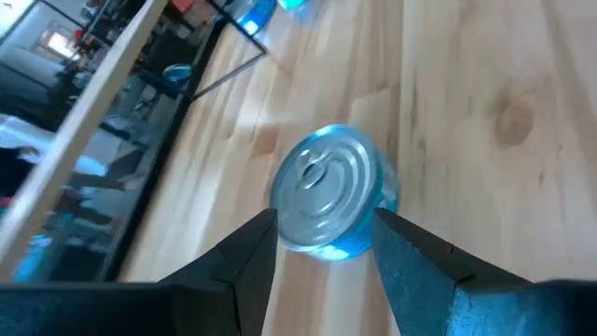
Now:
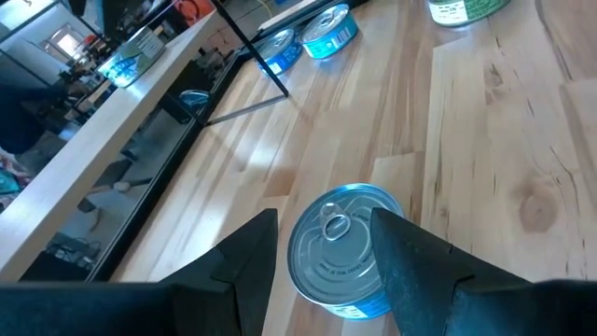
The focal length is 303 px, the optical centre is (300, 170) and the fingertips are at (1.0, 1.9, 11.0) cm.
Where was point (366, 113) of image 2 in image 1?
[341, 54]
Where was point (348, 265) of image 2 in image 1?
[324, 209]
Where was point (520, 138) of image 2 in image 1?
[495, 49]
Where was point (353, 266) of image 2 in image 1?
[329, 208]
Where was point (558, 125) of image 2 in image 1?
[535, 27]
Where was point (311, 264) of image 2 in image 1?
[291, 213]
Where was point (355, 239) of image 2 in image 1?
[330, 182]
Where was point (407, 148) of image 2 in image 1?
[382, 84]
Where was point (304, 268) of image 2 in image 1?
[284, 218]
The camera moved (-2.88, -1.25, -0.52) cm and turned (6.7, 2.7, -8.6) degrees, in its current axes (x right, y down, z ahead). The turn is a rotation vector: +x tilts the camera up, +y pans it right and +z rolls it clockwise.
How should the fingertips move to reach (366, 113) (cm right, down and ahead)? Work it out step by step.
In image 1: (341, 54)
Lens distortion: small
Without the rotation = (341, 54) rotated by (-6.7, -2.7, 8.6) degrees = (339, 99)
Shift in x = 339 - 366 = -27 px
Pixels from centre = 339 - 300 = 39 px
Depth = (focal length * move right - pixels from centre * move ahead) / shift = (303 * (-2.88) - 39 * (-0.52)) / (-27) = (-872.64 - (-20.28)) / (-27) = -852.36 / (-27) = 31.6 cm
Right of the camera = (x - centre x) * depth / focal length = (366 - 300) * 31.6 / 303 = 6.9 cm
Down from the camera = (y - centre y) * depth / focal length = (113 - 170) * 31.6 / 303 = -5.9 cm
From the fingertips = (right, down, depth) - fingertips = (6.9, -5.9, 31.6) - (1.0, 1.9, 11.0) = (5.9, -7.8, 20.6) cm
Between the fingers? no
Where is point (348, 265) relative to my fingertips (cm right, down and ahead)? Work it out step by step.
In image 1: (324, 209)
Lens distortion: small
Without the rotation = (324, 209) rotated by (-6.7, -2.7, 8.6) degrees = (301, 248)
Shift in x = 301 - 348 = -47 px
Pixels from centre = 301 - 300 = 1 px
Depth = (focal length * move right - pixels from centre * move ahead) / shift = (303 * (-2.88) - 1 * (-0.52)) / (-47) = (-872.64 - (-0.52)) / (-47) = -872.12 / (-47) = 18.6 cm
Right of the camera = (x - centre x) * depth / focal length = (348 - 300) * 18.6 / 303 = 2.9 cm
Down from the camera = (y - centre y) * depth / focal length = (265 - 170) * 18.6 / 303 = 5.8 cm
From the fingertips = (right, down, depth) - fingertips = (2.9, 5.8, 18.6) - (1.0, 1.9, 11.0) = (1.9, 3.9, 7.6) cm
Between the fingers? no
